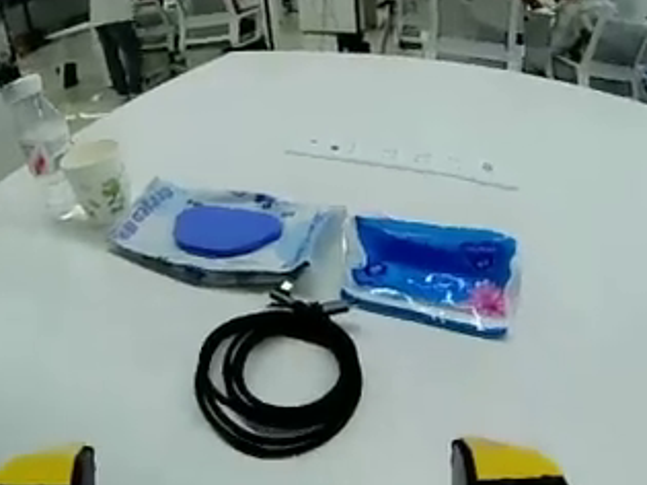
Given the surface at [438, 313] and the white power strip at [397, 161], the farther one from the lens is the white power strip at [397, 161].
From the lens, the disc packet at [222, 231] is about 39.1 centimeters away.
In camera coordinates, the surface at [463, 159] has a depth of 52.7 centimeters.
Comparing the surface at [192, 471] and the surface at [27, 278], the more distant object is the surface at [27, 278].
